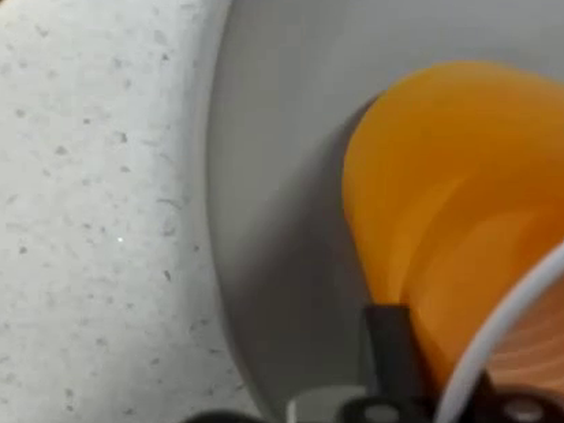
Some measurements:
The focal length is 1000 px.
Is point (257,201) set back farther from the camera than point (403,216)? Reply YES or NO.
Answer:
YES.
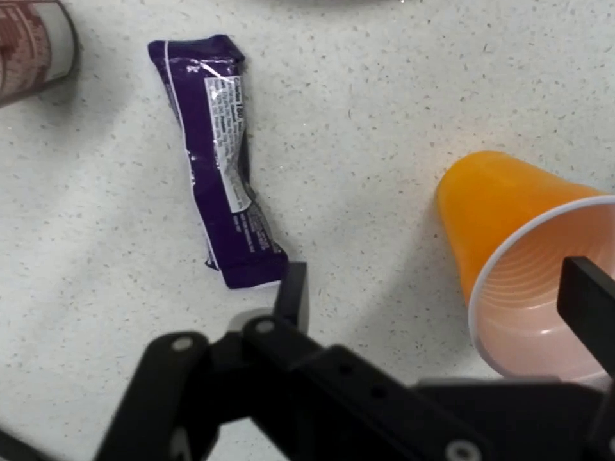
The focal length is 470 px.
Is point (143,262) set back farther from the camera than point (382,59)? Reply YES or NO.
Answer:
YES.
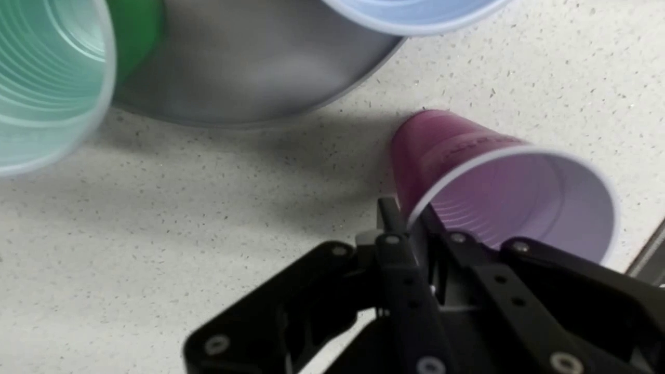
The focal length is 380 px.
Is point (427,23) set back farther from the camera than point (264,199)? Reply YES or NO.
Answer:
NO.
